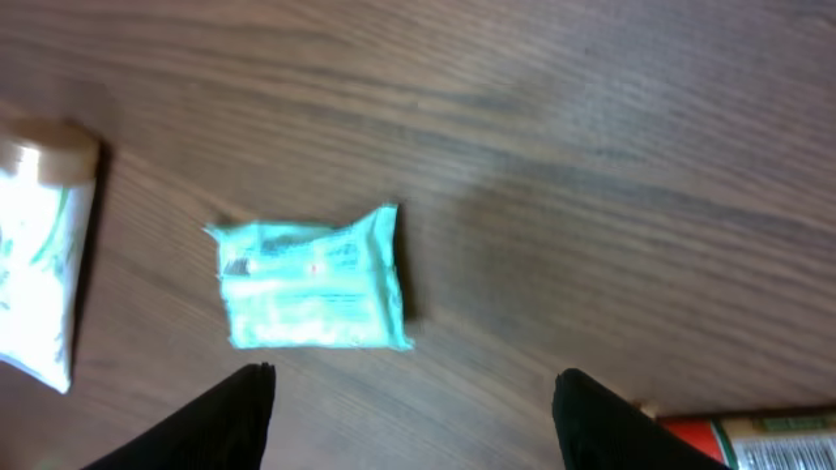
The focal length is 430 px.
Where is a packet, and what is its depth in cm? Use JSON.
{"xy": [306, 273], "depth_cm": 24.2}
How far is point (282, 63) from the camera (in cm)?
24.6
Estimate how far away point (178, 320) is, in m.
0.302
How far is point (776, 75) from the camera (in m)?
0.192
